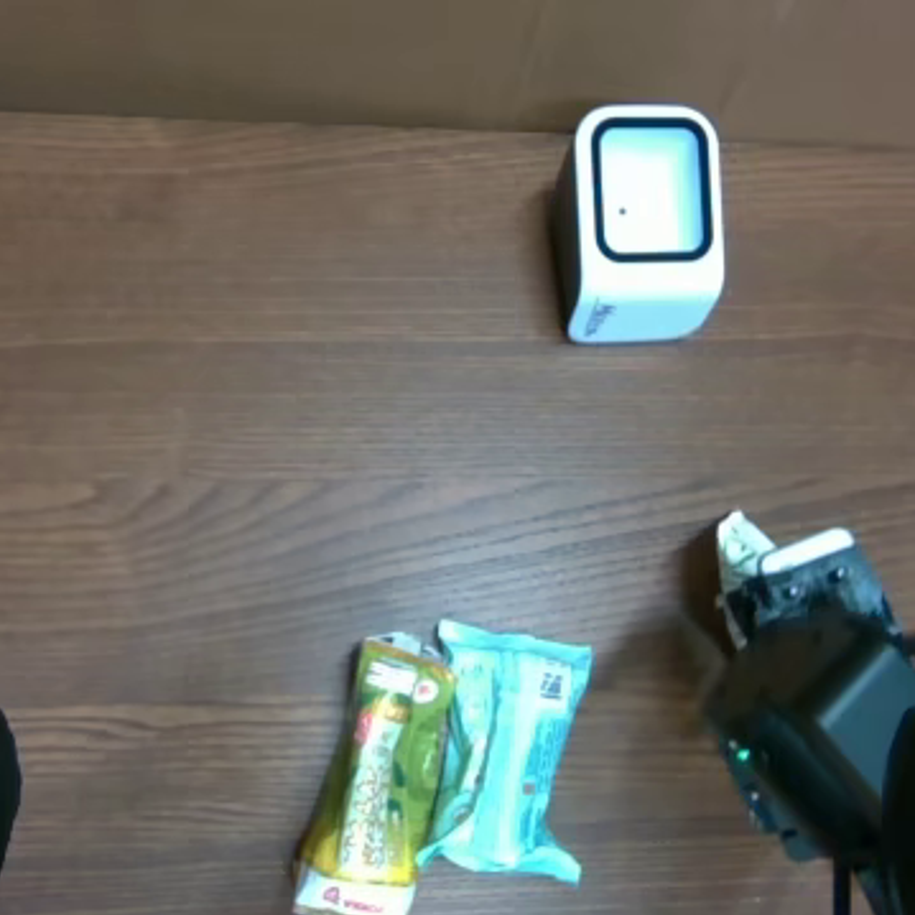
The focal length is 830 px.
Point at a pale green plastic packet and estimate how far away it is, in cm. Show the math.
Position in the image: (521, 674)
Endpoints: (499, 869), (519, 635)
Span in pixels = √((519 − 499)² + (869 − 635)²) = 235 px
True span ≈ 11.9 cm
Distance = focal length × true span / span in pixels = 830 × 11.9 / 235 = 42.0 cm
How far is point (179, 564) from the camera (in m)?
0.464
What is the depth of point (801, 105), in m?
0.574
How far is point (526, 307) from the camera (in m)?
0.539
